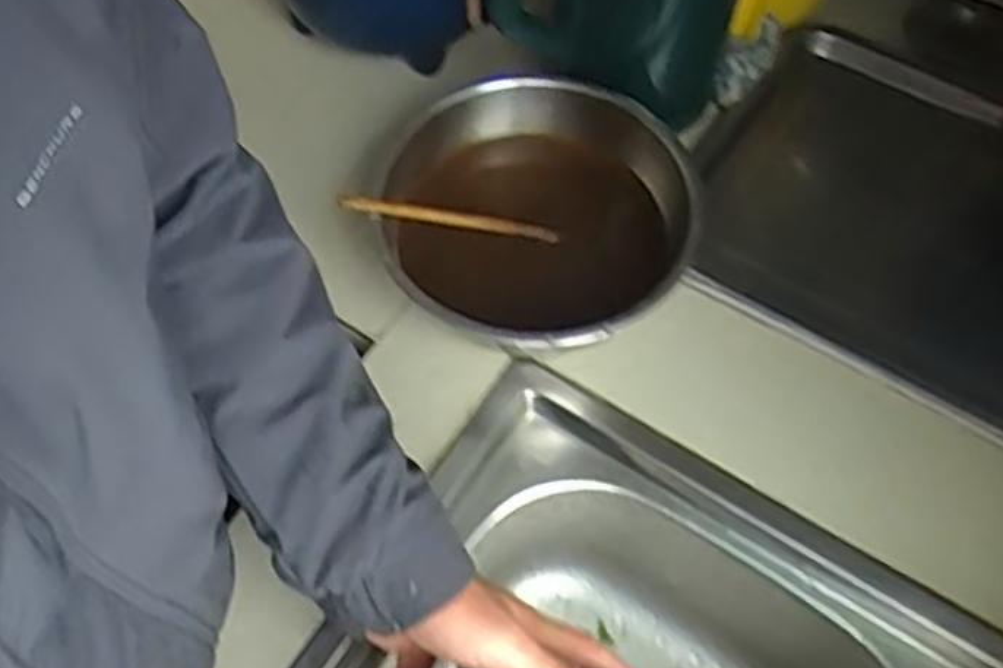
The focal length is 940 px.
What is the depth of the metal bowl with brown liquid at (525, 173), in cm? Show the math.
Endpoints: (379, 223), (699, 223)
Physical size ≈ 23.3 cm
Size in the image = 699 − 379 = 320 px
Distance = focal length × physical size / size in the image = 940 × 23.3 / 320 = 68.4 cm
